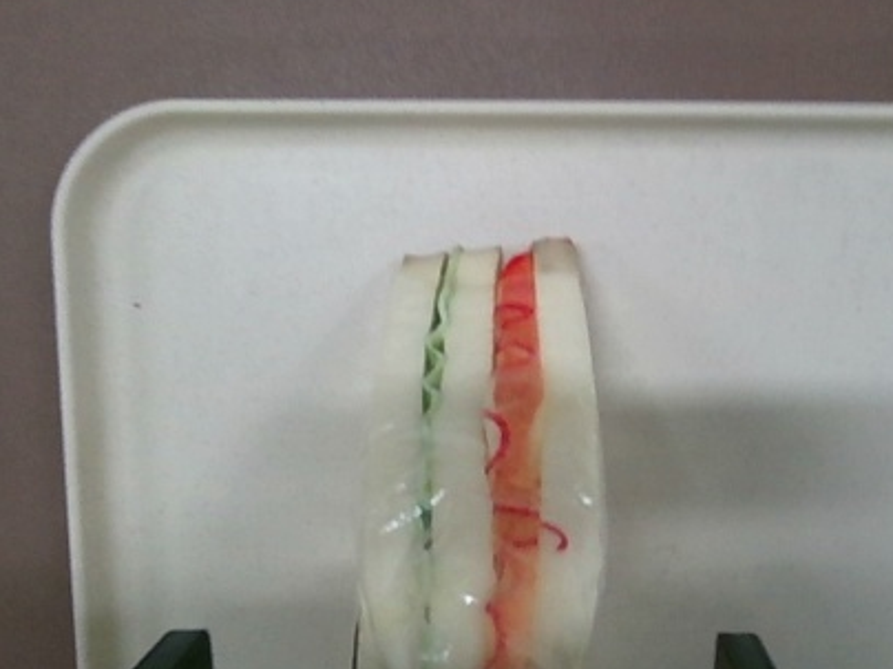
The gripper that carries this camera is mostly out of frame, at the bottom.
The depth of the tray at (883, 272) is 0.232m.
The depth of the sandwich is 0.165m.
To line the gripper up with the tray, it needs to move 0.107m right.
